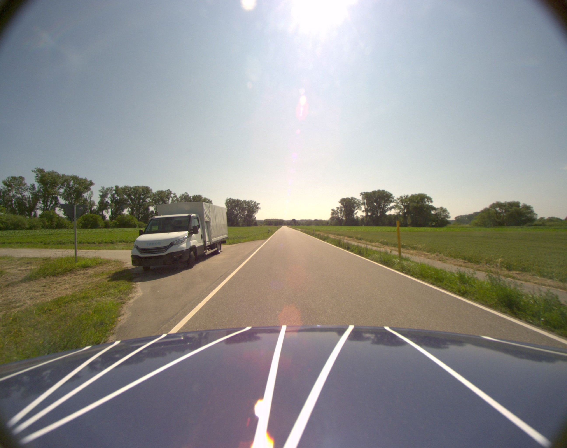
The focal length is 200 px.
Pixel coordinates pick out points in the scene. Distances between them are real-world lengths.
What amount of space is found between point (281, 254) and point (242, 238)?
14158 millimetres

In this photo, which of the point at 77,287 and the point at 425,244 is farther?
the point at 425,244

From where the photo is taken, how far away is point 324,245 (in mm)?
16381

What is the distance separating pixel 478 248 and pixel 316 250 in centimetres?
1338

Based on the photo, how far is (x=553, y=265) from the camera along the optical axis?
887cm

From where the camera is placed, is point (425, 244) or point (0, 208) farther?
point (0, 208)

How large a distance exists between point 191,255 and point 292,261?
4221 millimetres

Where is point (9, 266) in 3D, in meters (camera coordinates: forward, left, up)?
(10.21, 14.10, -2.05)

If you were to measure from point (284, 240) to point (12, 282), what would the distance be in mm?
16123

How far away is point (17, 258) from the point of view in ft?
42.6

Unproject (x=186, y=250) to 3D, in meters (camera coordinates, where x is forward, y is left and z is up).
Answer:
(7.46, 3.70, -0.90)

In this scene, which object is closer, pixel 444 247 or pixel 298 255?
pixel 298 255

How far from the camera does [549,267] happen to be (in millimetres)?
8371

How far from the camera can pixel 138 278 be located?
7209 mm

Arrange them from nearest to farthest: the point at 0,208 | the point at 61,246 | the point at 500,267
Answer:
the point at 500,267 → the point at 61,246 → the point at 0,208

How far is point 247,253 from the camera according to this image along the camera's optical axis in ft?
38.9

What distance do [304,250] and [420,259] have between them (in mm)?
6525

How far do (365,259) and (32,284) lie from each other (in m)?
12.9

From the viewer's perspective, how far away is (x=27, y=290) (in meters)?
6.30

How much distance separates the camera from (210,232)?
10129mm

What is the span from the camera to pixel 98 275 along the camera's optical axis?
7654 millimetres

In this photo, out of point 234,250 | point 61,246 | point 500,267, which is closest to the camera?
point 500,267

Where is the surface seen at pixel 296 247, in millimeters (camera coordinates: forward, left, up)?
(13850, -800, -1516)
